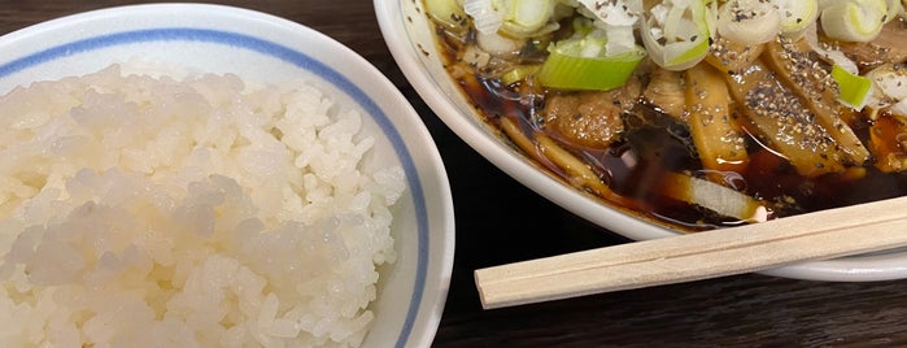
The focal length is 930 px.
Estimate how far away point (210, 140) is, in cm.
19.3
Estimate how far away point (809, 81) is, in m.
0.220
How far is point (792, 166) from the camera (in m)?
0.215
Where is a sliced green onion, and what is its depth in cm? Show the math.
Pixel: (587, 66)
Edges: (539, 70), (641, 60)
Span in the image = √((641 − 539)² + (70 − 60)²) = 102 px
True span ≈ 2.4 cm
Distance = focal length × true span / span in the image = 930 × 2.4 / 102 = 21.9 cm
